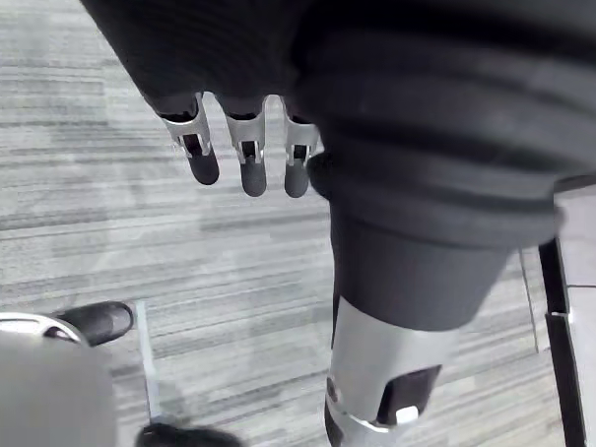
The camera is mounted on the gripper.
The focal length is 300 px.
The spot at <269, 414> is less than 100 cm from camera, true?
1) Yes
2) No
1
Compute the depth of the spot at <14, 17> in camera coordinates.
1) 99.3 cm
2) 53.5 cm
2
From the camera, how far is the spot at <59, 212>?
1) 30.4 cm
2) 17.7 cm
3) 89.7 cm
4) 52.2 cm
4
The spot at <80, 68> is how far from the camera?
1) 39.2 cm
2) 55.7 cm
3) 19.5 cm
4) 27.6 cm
2
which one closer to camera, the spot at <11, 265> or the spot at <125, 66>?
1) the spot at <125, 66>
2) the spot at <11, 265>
1
